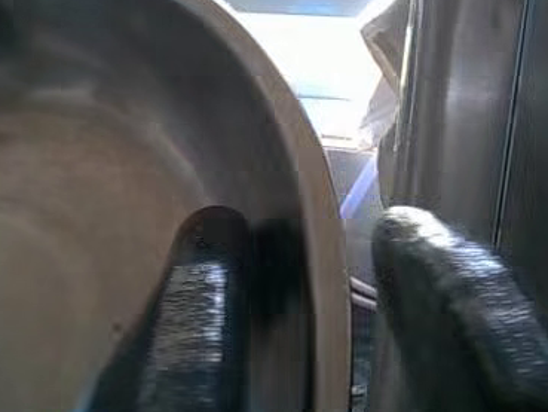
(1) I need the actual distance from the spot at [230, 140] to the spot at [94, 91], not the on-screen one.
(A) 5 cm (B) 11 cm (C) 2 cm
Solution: A
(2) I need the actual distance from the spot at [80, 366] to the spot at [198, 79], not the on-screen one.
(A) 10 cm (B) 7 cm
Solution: B
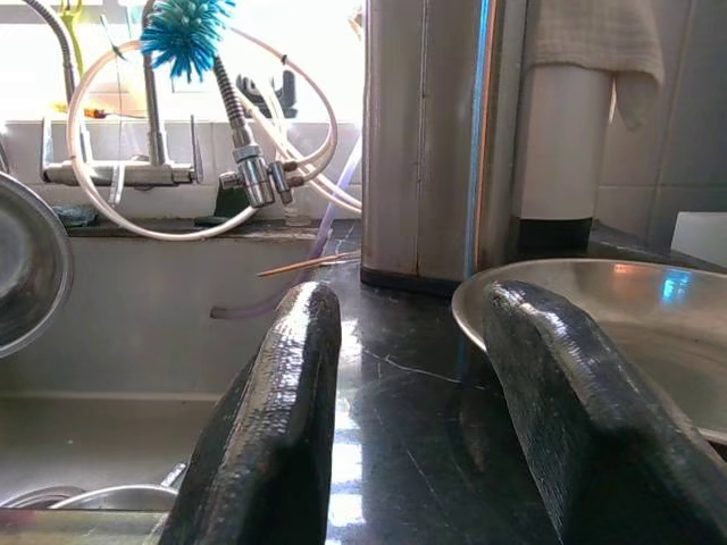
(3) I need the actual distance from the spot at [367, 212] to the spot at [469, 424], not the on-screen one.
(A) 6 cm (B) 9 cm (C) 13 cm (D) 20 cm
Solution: D
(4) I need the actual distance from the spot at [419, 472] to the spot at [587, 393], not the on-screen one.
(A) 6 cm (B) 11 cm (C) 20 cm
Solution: B
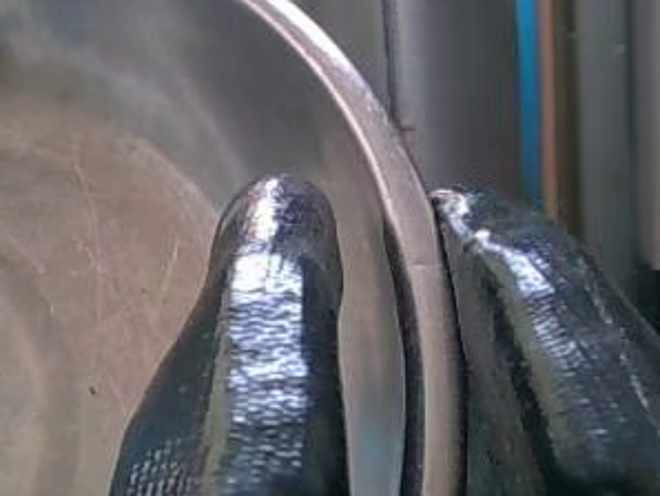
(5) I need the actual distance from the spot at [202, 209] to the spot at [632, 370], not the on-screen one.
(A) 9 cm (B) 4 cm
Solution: A
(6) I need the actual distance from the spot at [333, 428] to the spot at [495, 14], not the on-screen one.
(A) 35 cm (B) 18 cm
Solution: B
